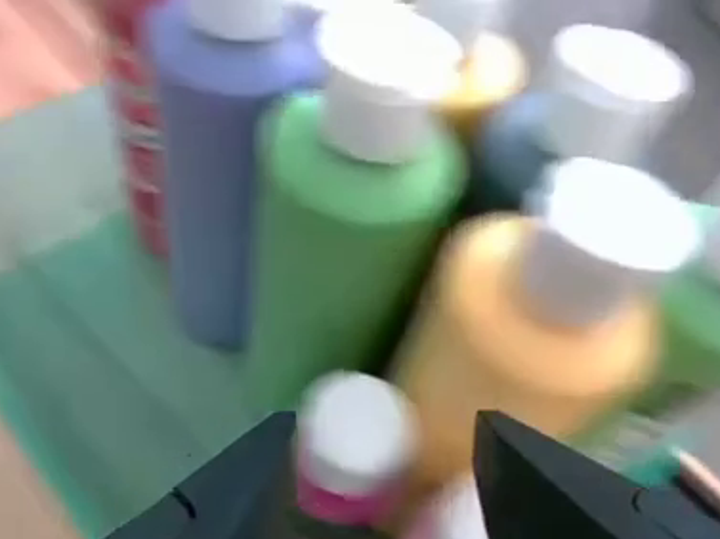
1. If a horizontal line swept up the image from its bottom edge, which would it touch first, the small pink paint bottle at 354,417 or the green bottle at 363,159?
The small pink paint bottle
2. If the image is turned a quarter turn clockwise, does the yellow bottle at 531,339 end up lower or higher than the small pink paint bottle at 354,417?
Lower
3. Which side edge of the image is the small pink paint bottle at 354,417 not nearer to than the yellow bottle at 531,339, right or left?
Right
